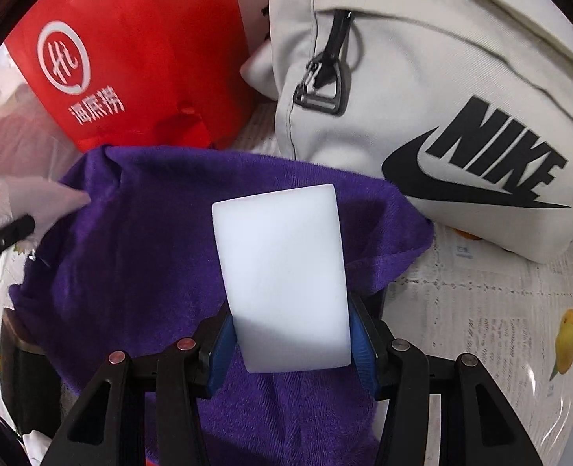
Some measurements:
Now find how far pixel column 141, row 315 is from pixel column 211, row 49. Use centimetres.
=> About 20.8 centimeters
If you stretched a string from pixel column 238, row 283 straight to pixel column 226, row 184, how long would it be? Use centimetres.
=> About 9.7 centimeters
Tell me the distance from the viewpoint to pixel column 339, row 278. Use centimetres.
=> About 9.2 centimeters
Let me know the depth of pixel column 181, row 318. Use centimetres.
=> About 14.6 centimeters
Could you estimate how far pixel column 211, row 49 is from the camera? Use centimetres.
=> About 14.1 centimeters
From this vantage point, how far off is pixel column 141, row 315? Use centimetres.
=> About 14.9 centimeters
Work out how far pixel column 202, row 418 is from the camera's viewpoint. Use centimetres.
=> About 11.5 centimeters
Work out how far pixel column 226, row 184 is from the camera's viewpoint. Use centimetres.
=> About 17.2 centimeters
